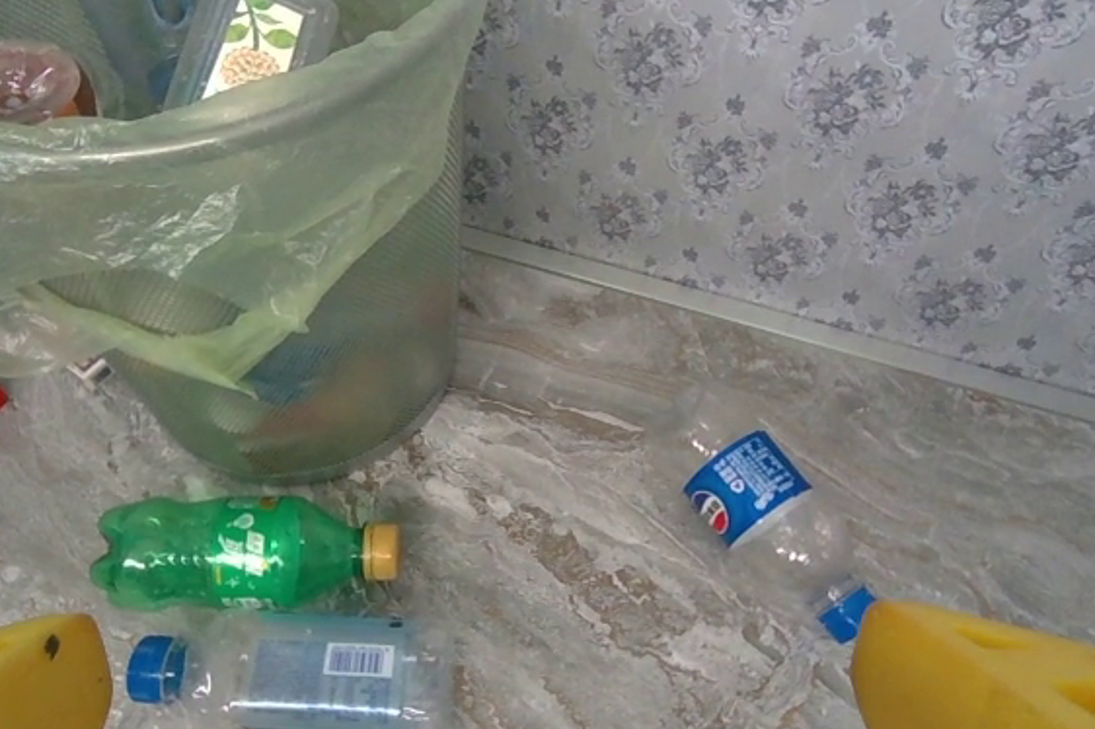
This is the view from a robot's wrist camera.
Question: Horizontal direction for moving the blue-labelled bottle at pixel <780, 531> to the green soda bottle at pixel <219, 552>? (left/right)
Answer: left

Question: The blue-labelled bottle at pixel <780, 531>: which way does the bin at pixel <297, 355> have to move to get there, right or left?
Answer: right

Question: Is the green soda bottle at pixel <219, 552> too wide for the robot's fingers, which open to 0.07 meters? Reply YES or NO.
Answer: NO

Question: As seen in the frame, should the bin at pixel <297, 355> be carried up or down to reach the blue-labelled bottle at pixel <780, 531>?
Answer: down

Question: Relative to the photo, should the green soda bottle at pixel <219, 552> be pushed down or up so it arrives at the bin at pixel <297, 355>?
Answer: up

